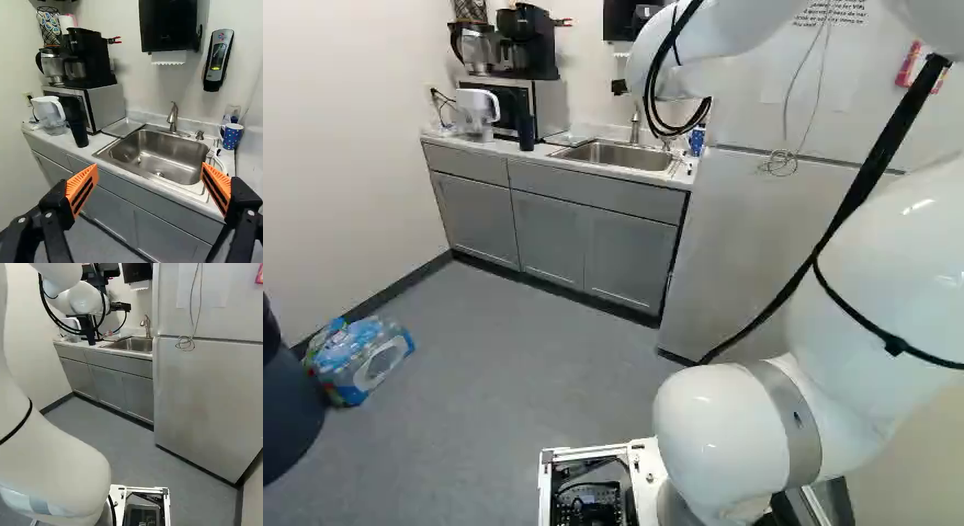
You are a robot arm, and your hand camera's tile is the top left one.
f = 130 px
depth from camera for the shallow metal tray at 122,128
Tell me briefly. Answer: Looking through the camera, the shallow metal tray at 122,128 is about 40 inches away.
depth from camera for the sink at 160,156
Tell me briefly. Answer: Looking through the camera, the sink at 160,156 is about 39 inches away.
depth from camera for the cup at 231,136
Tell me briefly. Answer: Looking through the camera, the cup at 231,136 is about 28 inches away.
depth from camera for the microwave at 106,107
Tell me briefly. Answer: Looking through the camera, the microwave at 106,107 is about 38 inches away.
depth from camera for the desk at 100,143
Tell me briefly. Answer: Looking through the camera, the desk at 100,143 is about 33 inches away.
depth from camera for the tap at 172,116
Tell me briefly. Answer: Looking through the camera, the tap at 172,116 is about 35 inches away.
